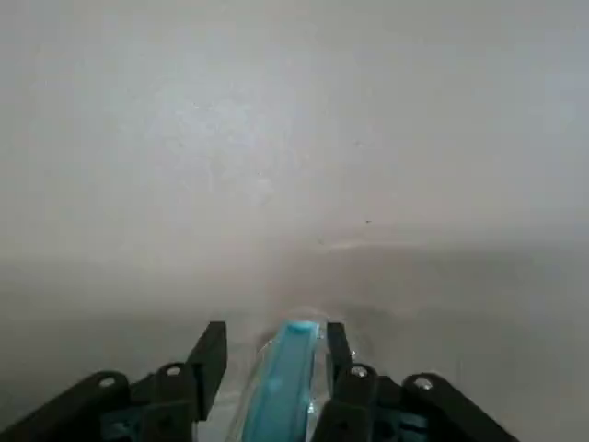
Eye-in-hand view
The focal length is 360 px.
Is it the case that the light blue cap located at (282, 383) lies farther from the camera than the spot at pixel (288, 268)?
nope
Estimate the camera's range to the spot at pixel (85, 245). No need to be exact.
27 centimetres
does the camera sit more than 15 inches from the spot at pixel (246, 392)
nope
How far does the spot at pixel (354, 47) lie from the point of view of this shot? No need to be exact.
23 centimetres
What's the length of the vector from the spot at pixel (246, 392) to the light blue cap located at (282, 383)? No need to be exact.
13 centimetres
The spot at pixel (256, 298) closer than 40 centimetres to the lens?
yep
